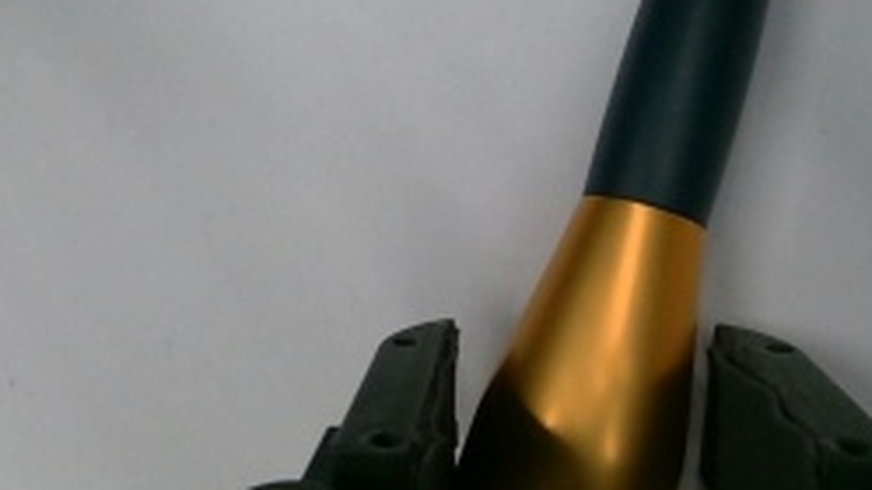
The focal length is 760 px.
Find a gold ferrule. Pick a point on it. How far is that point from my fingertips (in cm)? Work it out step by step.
Where the fingertips would meet: pixel (566, 383), depth ≈ 11.2 cm
Gold ferrule: pixel (572, 456), depth ≈ 7.9 cm
Forward = object depth - fingertip depth = 7.9 - 11.2 = -3.3 cm
Right of the fingertips ≈ -0.2 cm
Down from the fingertips ≈ 0.5 cm
Straight-line distance = √(forward² + right² + down²) = √((-3.3)² + (-0.2)² + 0.5²) = 3.3 cm
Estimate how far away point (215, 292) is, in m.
0.12
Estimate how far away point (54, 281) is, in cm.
12.8
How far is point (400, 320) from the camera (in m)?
0.12
